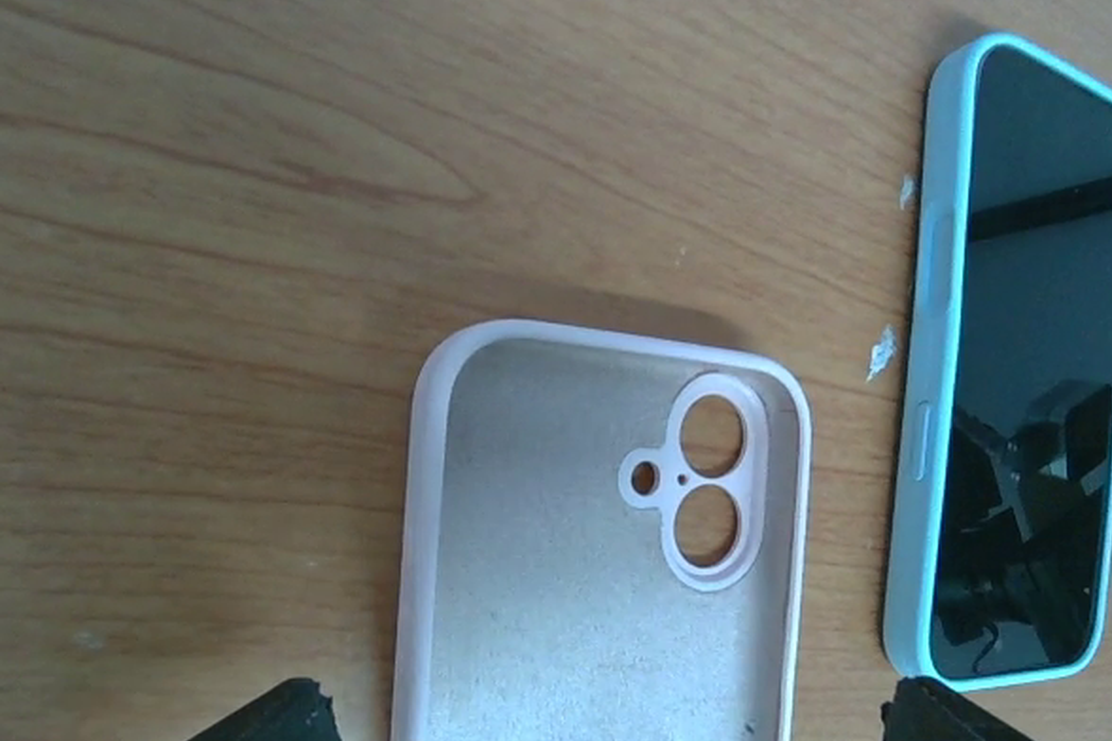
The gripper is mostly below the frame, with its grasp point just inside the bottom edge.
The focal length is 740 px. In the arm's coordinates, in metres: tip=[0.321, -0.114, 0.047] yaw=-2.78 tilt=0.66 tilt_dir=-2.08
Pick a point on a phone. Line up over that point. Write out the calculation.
Phone: pixel (1035, 150)
Where the gripper would land: (499, 652)
Gap right in the picture ≈ 0.129 m
Gap up in the picture ≈ 0.104 m
Picture right, in the arm's axes = (cos(yaw), sin(yaw)) = (cos(-2.78), sin(-2.78)) = (-0.935, -0.354)
Picture up, in the arm's axes = (-sin(yaw), cos(yaw)) = (0.354, -0.935)
Move = gap right × picture right + gap up × picture up = 0.129 × (-0.935, -0.354) + 0.104 × (0.354, -0.935) = (-0.084, -0.143) m
Target = tip + move = (0.321, -0.114) + (-0.084, -0.143) = (0.237, -0.257) m
Distance to move = √((-0.084)² + (-0.143)²) = 0.166 m
Lined up before the move (within 0.02 m)? 0.166 ≥ 0.02, so no
